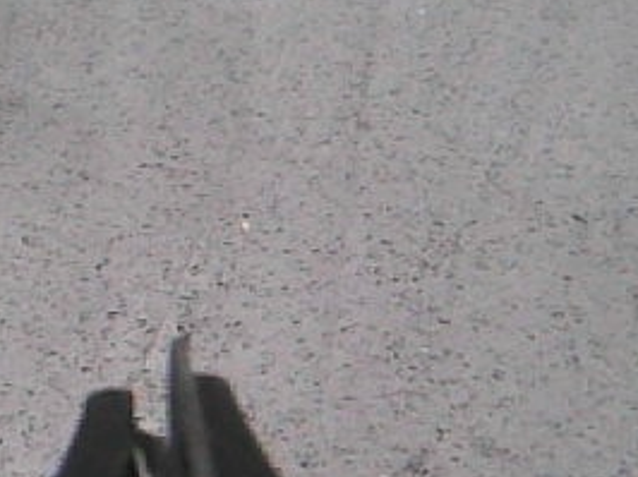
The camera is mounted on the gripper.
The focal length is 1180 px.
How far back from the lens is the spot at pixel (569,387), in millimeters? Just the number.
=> 377
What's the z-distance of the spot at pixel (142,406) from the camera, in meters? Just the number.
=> 0.107
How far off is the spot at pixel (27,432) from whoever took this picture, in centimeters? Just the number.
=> 33.5
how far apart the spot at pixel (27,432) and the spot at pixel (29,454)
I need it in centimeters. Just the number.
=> 0.8
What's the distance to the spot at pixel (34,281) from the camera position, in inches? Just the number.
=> 15.0
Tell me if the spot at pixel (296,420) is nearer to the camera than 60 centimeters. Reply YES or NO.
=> YES
